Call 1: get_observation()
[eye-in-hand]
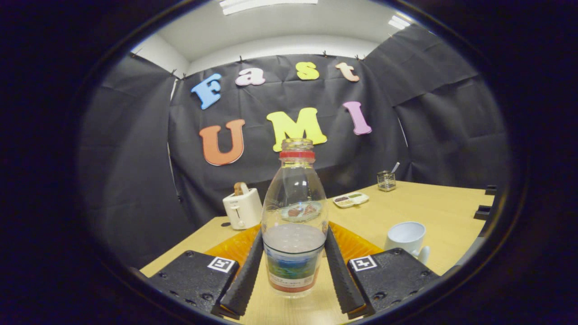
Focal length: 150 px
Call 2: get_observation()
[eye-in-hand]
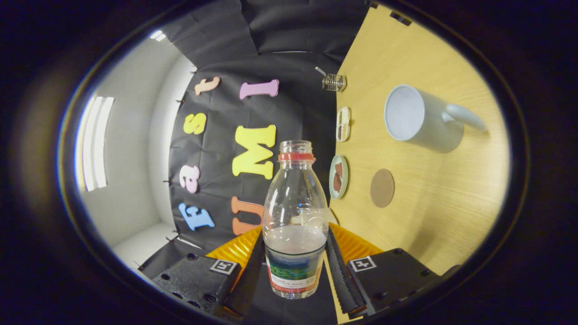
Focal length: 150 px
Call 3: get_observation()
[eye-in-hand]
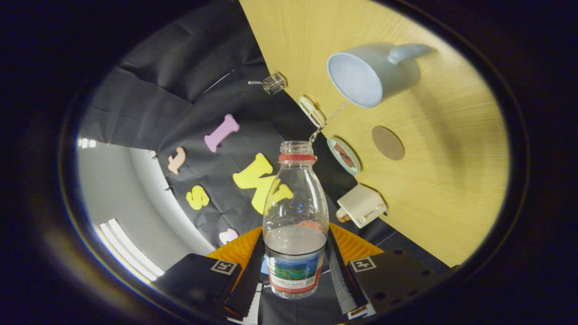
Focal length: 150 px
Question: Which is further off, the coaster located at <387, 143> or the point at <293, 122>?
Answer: The point at <293, 122>.

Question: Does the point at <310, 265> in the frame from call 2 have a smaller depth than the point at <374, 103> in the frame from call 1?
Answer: Yes.

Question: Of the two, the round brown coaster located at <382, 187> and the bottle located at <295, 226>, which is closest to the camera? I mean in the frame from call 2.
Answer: The bottle.

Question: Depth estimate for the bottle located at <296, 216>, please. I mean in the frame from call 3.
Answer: 3.9 in.

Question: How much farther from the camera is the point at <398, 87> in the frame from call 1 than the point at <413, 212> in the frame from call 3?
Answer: 18.0 in.

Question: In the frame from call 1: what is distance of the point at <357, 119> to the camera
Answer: 36.5 in.

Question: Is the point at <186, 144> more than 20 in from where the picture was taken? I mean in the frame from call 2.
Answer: Yes.

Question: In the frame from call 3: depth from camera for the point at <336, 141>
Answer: 22.3 in.

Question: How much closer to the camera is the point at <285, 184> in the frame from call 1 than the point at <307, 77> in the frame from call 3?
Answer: 10.9 in.

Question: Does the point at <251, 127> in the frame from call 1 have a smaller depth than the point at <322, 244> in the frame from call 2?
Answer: No.

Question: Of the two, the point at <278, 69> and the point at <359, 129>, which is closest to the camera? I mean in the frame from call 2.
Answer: The point at <359, 129>.

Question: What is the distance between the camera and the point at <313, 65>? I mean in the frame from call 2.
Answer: 31.8 in.

